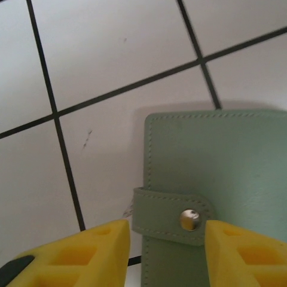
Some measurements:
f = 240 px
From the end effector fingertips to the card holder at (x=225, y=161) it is 0.045 m.
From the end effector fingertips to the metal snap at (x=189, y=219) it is 0.019 m.
